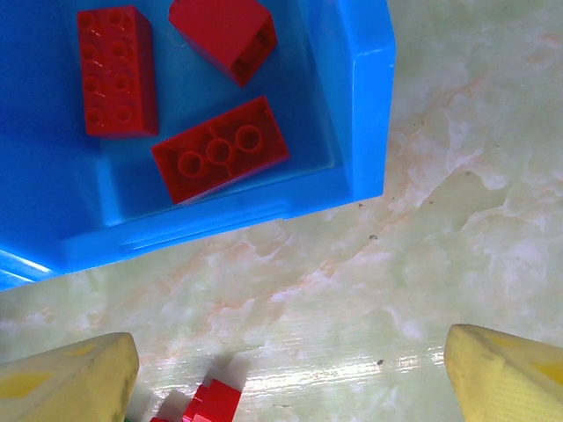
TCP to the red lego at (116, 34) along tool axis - 13 centimetres
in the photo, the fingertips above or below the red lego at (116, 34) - below
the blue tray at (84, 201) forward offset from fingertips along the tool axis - 9 centimetres
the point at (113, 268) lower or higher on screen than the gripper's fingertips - higher
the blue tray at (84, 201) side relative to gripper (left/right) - left
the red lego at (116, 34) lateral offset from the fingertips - 9 centimetres left
